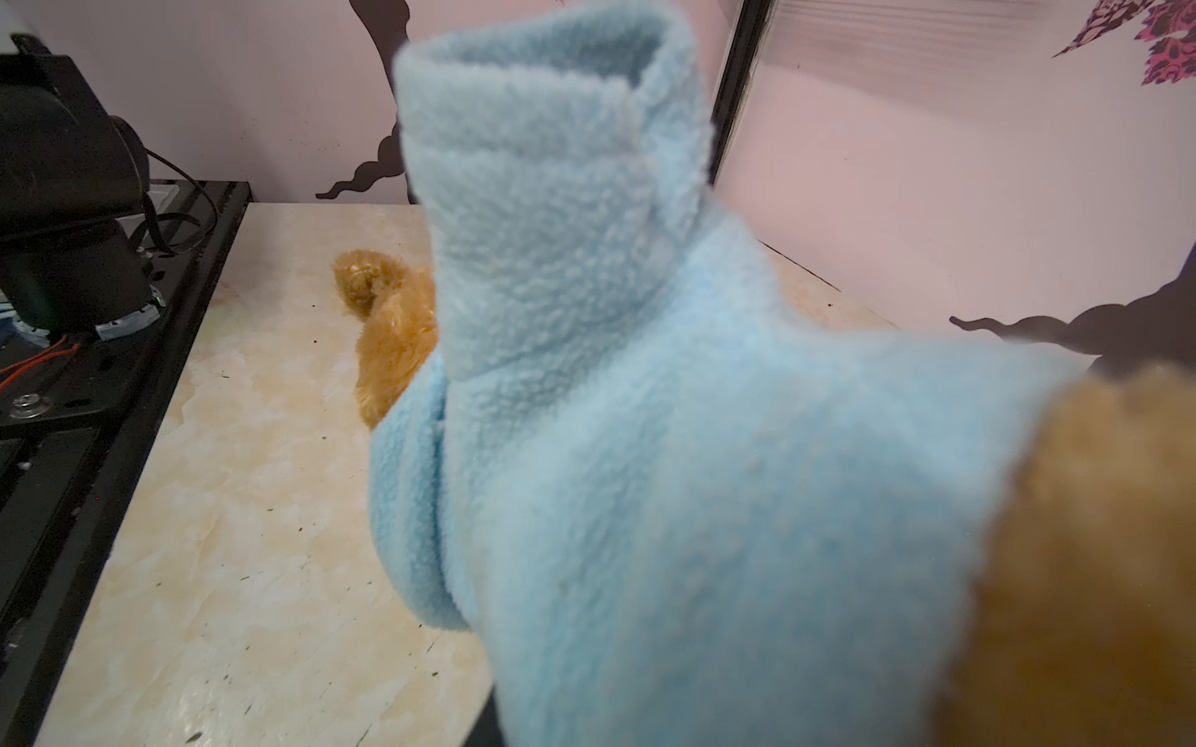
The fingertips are 0.118 metres off the tabletop.
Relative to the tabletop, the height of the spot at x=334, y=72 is 0.124 metres.
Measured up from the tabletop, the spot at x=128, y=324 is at 0.019 metres.
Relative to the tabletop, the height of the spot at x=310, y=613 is 0.000 metres.
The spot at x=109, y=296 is 0.037 metres above the tabletop.
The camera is 0.214 metres above the tabletop.
